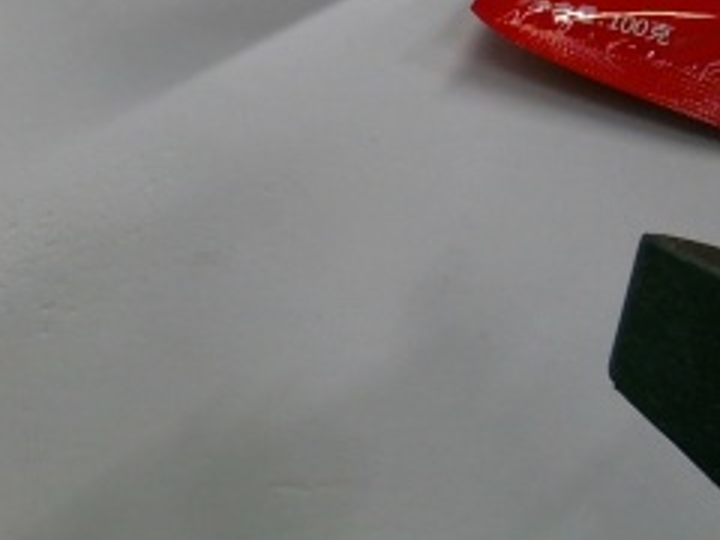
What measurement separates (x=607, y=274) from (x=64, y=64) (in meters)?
0.17

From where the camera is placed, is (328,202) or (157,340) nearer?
(157,340)

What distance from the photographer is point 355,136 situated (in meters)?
0.19

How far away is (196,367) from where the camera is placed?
0.14m

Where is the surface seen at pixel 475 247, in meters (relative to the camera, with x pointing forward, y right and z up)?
(0.171, 0.028, 0.006)

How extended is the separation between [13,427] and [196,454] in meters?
0.04

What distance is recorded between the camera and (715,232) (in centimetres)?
18.2

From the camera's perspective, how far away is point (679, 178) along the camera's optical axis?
7.53 inches

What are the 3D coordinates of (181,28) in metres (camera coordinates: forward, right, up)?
(0.203, -0.058, 0.078)

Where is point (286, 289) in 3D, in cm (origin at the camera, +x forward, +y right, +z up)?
(15.8, -1.8, -0.5)

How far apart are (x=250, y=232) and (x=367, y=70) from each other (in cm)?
7.0

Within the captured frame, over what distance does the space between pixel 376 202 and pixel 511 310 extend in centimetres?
4.3

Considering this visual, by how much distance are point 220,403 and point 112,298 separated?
3.8 cm

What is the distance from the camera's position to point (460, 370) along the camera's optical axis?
0.500ft

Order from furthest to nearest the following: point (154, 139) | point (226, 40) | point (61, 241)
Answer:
point (226, 40)
point (154, 139)
point (61, 241)

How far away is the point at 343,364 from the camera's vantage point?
150mm

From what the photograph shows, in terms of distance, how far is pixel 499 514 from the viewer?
5.40 inches

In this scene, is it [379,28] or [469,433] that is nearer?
[469,433]

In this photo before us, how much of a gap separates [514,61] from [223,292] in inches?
4.69

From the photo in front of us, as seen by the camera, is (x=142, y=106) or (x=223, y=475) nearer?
(x=223, y=475)

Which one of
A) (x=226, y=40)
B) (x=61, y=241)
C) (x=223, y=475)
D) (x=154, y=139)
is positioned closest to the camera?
(x=223, y=475)

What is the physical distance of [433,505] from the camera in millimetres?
136

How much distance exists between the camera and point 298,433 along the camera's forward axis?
0.14 metres
